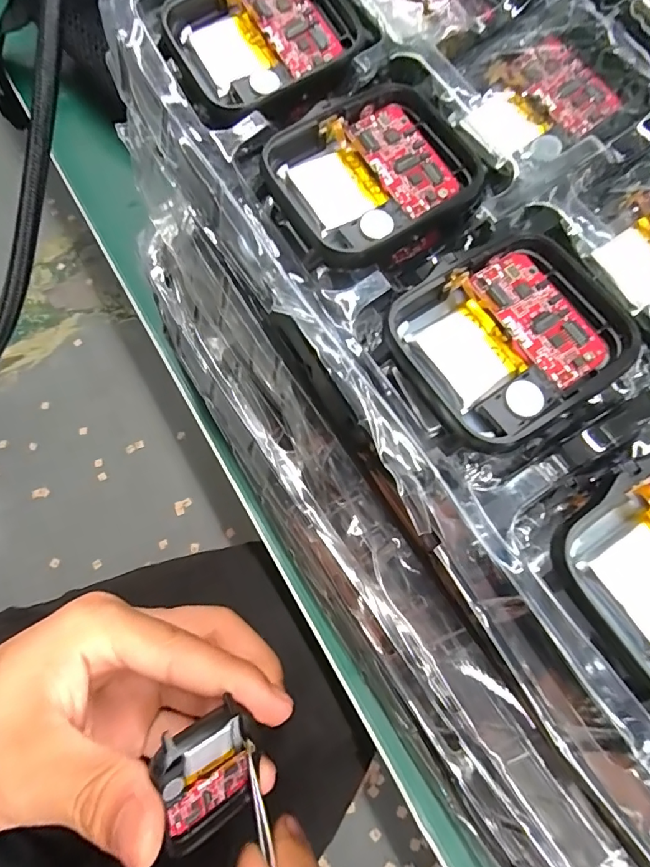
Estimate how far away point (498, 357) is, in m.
0.09
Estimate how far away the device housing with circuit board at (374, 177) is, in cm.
10.8
